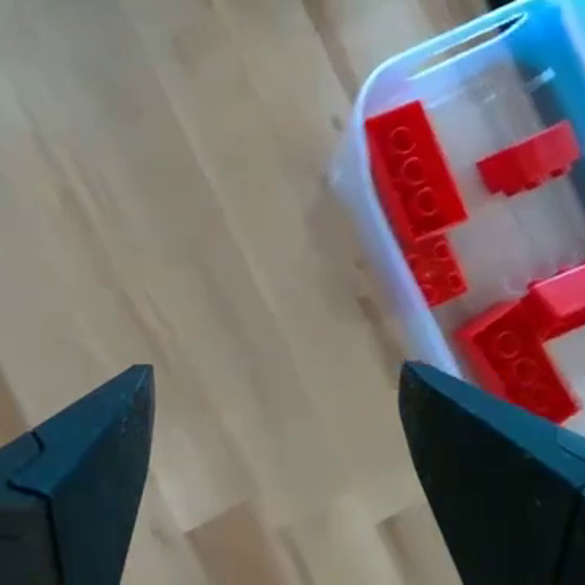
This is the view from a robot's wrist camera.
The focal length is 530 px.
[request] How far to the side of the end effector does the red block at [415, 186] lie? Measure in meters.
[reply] right 0.078 meters
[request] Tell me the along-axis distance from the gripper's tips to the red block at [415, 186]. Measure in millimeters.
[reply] 164 millimeters
